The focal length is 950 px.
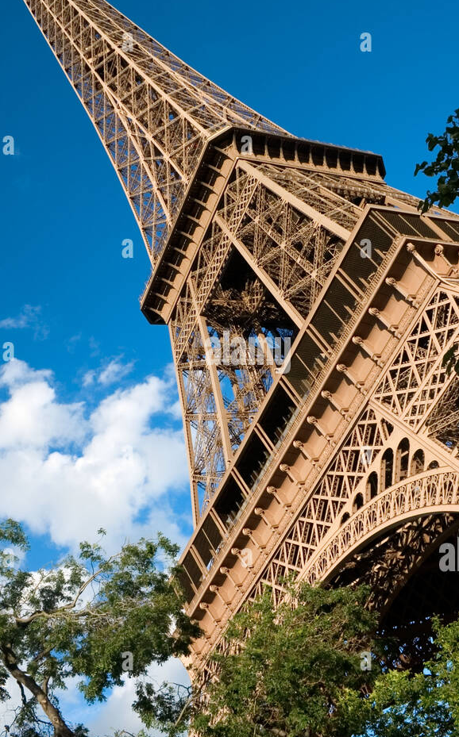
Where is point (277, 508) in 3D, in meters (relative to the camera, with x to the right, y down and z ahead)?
(1.43, 4.17, 28.20)

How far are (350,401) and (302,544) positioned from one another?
4.21 m

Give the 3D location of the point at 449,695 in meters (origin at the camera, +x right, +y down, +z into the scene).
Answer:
(4.05, 6.03, 17.39)

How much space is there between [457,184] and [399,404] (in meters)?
12.0

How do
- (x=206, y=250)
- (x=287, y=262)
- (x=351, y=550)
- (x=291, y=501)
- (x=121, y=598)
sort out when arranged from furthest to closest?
(x=206, y=250) > (x=287, y=262) > (x=291, y=501) > (x=351, y=550) > (x=121, y=598)

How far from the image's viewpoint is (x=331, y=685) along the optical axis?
60.2ft

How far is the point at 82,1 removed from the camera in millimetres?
59702

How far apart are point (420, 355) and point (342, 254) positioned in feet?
14.2

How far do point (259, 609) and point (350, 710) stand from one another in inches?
115

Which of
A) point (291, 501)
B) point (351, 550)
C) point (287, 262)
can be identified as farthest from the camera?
point (287, 262)

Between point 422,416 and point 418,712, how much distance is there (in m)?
6.34

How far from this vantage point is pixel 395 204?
34.1m

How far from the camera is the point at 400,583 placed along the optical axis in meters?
24.9

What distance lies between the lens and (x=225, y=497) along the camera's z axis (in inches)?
1279

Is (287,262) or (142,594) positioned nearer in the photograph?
(142,594)

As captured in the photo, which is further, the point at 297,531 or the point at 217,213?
the point at 217,213

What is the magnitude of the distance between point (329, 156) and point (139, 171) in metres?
11.4

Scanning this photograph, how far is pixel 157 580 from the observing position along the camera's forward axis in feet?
62.2

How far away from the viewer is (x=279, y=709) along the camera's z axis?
58.2 ft

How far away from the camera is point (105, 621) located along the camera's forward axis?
59.0 feet

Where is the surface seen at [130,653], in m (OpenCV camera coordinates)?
(-1.81, 5.22, 17.41)

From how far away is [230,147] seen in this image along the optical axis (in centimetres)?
3956
